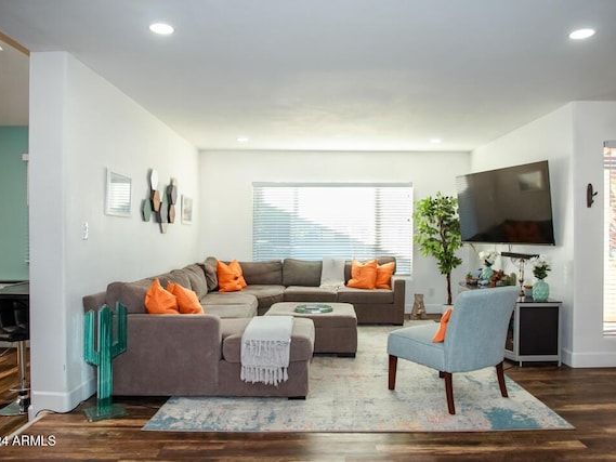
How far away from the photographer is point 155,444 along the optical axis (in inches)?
119

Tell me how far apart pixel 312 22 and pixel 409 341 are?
2.39 meters

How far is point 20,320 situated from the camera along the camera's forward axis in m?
3.97

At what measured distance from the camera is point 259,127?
594 cm

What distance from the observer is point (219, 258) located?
7.77 metres

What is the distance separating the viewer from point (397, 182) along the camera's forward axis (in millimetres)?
7744

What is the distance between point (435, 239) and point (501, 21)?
4588mm

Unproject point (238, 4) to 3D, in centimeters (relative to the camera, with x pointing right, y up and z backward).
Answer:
(-38, 123, -275)

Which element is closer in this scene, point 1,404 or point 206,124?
point 1,404

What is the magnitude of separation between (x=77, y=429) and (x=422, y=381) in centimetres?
264

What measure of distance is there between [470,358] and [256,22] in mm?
2665

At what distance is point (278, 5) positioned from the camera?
2758mm

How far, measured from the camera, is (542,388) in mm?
4031

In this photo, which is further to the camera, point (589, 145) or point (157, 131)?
point (157, 131)

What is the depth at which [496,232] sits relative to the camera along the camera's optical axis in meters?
5.67

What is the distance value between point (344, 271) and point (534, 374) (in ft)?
11.1

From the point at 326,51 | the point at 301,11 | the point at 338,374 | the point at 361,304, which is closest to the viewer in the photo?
the point at 301,11

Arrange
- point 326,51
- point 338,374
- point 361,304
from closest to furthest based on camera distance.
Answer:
point 326,51, point 338,374, point 361,304

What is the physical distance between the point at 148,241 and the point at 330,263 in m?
2.97

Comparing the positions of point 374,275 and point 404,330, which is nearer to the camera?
point 404,330

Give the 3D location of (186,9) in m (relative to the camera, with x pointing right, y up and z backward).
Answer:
(-0.67, 1.23, -2.80)

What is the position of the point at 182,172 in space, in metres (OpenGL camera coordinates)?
(-1.66, 0.78, -6.72)

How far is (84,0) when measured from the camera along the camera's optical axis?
8.94 feet
